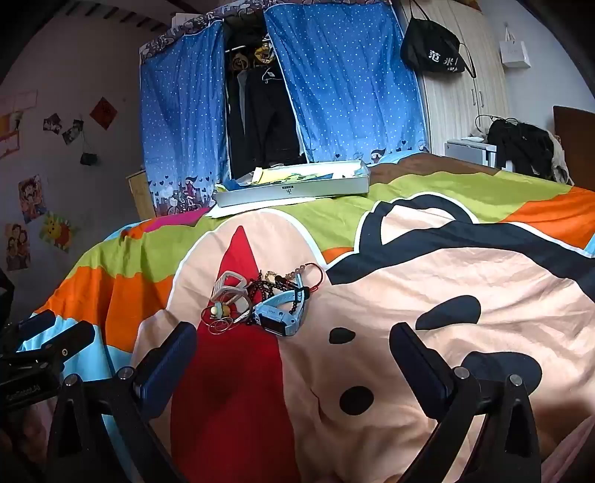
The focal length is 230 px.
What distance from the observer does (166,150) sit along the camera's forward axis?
3.673ft

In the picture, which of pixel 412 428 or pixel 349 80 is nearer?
pixel 412 428

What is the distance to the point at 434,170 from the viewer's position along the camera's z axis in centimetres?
47.1

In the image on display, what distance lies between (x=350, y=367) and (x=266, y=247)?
10.36 inches

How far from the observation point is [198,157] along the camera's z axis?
1.111 m

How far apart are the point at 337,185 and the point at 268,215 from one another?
0.146 m

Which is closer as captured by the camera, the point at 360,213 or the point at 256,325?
the point at 256,325

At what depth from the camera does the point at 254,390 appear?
18.8 centimetres

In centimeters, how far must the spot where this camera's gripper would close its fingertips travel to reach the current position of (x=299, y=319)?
15.7

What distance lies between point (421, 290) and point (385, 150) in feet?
3.023

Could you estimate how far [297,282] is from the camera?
35.0 centimetres

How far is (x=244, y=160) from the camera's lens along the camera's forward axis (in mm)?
1115

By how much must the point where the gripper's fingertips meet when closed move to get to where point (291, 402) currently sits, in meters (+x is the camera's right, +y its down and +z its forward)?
(-0.003, 0.093, 0.046)

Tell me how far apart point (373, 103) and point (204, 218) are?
95.4cm

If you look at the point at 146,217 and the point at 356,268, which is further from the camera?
the point at 146,217

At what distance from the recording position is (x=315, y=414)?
15.8 centimetres

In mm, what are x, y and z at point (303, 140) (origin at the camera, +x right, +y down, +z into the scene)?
(50, -585, 1026)

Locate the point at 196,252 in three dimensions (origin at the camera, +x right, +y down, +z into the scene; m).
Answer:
(-0.180, -0.012, 0.400)

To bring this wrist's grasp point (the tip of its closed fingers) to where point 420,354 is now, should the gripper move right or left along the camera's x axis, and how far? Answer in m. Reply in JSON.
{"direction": "right", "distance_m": 0.051}

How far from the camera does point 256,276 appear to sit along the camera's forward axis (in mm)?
377

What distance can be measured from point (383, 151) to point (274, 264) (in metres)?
0.904

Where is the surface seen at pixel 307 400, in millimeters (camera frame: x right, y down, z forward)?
(12, 125, 174)

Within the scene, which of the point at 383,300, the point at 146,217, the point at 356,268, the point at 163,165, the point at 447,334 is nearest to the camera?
the point at 447,334

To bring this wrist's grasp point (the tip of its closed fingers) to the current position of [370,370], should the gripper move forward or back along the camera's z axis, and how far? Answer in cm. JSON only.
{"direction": "forward", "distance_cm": 4.8}

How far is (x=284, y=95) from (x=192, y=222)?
88.7 centimetres

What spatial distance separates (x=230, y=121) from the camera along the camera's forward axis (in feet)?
3.321

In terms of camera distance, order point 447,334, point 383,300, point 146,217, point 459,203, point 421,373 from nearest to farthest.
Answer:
point 421,373, point 447,334, point 383,300, point 459,203, point 146,217
